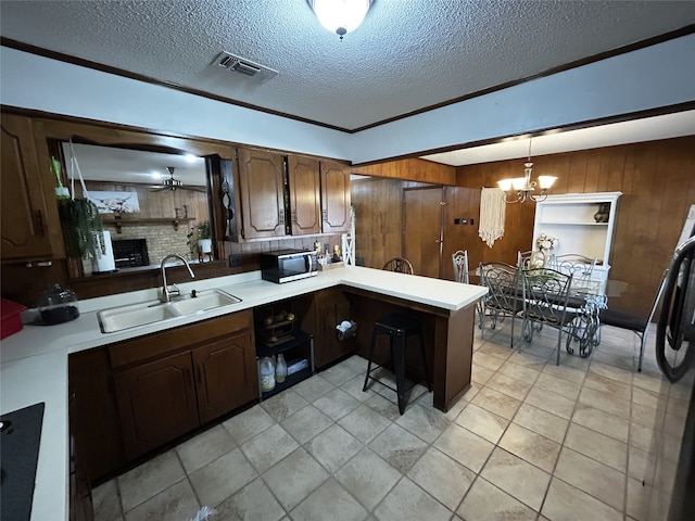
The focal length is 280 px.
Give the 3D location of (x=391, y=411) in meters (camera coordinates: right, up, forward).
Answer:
(0.34, -1.16, 2.16)

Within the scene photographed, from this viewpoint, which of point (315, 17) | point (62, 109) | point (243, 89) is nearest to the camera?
point (315, 17)

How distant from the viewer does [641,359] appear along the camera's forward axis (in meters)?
2.59

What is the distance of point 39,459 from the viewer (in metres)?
0.75

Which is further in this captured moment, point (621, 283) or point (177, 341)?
point (621, 283)

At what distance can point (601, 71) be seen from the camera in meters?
1.65

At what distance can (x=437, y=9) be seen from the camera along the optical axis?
1.25 meters

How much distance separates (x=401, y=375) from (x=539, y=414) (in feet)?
3.52

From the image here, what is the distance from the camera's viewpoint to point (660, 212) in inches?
136

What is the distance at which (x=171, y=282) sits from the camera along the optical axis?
220 centimetres

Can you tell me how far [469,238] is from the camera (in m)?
5.20

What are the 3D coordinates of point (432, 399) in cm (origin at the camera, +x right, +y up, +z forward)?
(69, -112, 228)

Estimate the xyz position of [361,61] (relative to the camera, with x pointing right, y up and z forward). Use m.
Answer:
(0.08, 1.17, 1.66)

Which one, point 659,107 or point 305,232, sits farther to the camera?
point 305,232

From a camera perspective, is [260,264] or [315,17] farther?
[260,264]

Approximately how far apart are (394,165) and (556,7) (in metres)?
2.60

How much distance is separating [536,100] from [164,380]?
299cm

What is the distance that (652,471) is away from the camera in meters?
1.24

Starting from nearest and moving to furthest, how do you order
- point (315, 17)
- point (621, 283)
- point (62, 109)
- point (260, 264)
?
1. point (315, 17)
2. point (62, 109)
3. point (260, 264)
4. point (621, 283)

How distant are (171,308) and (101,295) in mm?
427

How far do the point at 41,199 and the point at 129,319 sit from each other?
874 millimetres

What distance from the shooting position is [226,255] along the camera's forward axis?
2.49m

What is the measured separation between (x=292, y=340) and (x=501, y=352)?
223 cm
